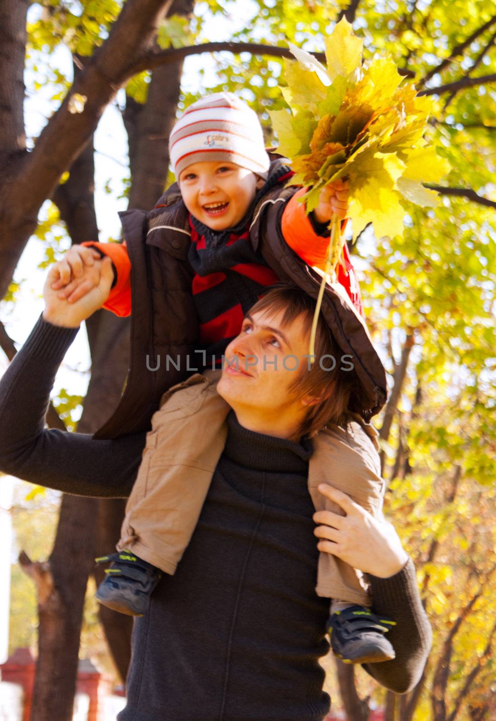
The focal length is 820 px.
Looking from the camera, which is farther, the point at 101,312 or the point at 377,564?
the point at 101,312

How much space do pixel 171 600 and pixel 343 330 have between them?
2.85 ft

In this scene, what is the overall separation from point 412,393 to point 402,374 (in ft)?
7.02

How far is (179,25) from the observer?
14.6ft

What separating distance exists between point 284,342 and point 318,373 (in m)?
0.13

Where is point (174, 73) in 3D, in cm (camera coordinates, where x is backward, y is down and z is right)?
(-549, -192, -49)

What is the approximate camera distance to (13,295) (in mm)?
7809

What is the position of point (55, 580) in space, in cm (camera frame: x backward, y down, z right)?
(-460, 123, -108)

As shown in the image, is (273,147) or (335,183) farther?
(273,147)

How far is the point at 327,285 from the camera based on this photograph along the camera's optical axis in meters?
2.21

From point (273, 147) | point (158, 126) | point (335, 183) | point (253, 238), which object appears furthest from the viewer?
point (158, 126)

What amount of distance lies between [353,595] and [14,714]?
20.2 feet

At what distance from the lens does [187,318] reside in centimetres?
255

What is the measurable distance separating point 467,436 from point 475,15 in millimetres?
3627

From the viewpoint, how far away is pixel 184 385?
2451mm

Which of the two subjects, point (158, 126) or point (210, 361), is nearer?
point (210, 361)

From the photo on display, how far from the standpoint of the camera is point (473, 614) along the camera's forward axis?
935 cm

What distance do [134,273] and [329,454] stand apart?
793mm

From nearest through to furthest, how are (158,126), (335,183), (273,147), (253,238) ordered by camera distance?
(335,183) < (253,238) < (273,147) < (158,126)

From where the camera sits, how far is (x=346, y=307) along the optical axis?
7.36 feet

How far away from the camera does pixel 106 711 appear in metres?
8.49

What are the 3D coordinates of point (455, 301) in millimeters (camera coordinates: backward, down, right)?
(-6355, -458, 1605)

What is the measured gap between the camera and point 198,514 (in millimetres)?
2244
